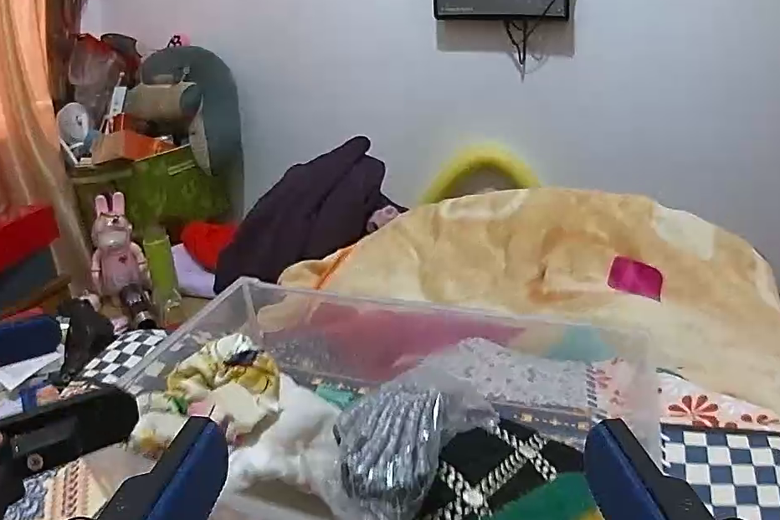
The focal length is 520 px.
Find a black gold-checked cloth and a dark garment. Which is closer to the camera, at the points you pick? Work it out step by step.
Black gold-checked cloth: at (494, 476), depth ≈ 21.1 cm
Dark garment: at (318, 216), depth ≈ 94.3 cm
Compare the depths: 21.1 < 94.3
Closer: black gold-checked cloth
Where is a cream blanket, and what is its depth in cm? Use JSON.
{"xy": [544, 249], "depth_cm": 78.1}
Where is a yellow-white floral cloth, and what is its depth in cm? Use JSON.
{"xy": [226, 383], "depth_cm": 22.8}
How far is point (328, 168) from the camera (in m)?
1.039
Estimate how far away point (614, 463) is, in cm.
9.6
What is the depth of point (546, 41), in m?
1.354
